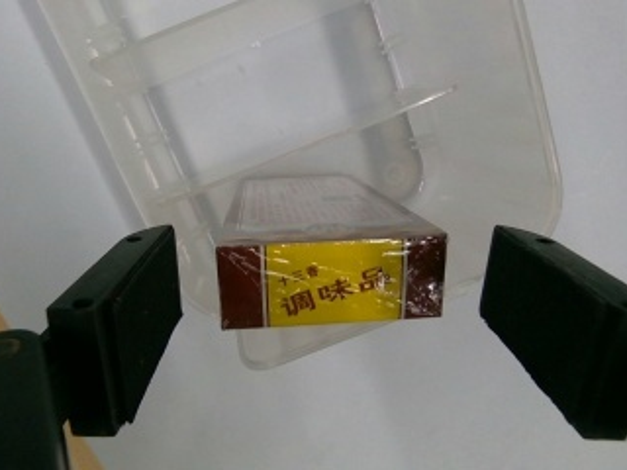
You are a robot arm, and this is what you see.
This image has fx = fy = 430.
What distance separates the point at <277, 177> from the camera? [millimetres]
About 228 mm
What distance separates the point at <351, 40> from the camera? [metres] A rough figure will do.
About 0.22 m
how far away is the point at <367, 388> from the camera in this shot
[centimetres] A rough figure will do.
About 26 cm
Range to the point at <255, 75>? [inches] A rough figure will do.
About 8 in
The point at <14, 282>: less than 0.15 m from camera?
No
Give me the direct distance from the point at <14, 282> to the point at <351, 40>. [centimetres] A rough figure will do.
About 22 cm
